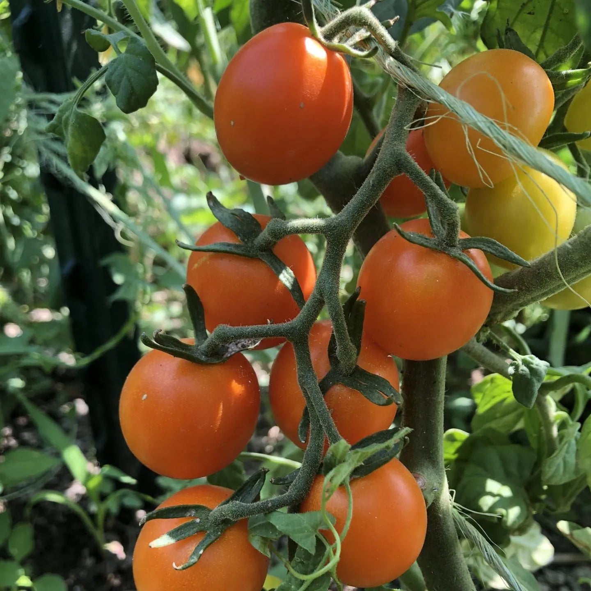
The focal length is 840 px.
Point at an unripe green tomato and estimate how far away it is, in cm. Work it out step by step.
Position in the image: (522, 213)
Edge pixels: (466, 219), (576, 207)
Size in pixels = √((576 − 466)² + (219 − 207)²) = 111 px
Real size ≈ 2.6 cm
Depth = focal length × real size / size in pixels = 840 × 2.6 / 111 = 19.7 cm
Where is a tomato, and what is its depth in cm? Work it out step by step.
Position in the image: (283, 105)
Edge pixels: (262, 182), (304, 27)
Size in pixels = √((304 − 262)² + (182 − 27)²) = 161 px
Real size ≈ 3.6 cm
Depth = focal length × real size / size in pixels = 840 × 3.6 / 161 = 18.8 cm
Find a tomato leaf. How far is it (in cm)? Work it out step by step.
Position in the image: (132, 76)
Edge pixels: (128, 112), (138, 39)
Size in pixels = √((138 − 128)² + (112 − 39)²) = 74 px
Real size ≈ 1.8 cm
Depth = focal length × real size / size in pixels = 840 × 1.8 / 74 = 20.4 cm
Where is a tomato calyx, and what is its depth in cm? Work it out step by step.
Position in the image: (358, 373)
Edge pixels: (303, 442), (359, 288)
Size in pixels = √((359 − 303)² + (442 − 288)²) = 164 px
Real size ≈ 3.7 cm
Depth = focal length × real size / size in pixels = 840 × 3.7 / 164 = 19.0 cm
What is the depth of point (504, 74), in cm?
18.1
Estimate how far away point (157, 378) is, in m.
0.20
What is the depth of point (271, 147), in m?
0.19
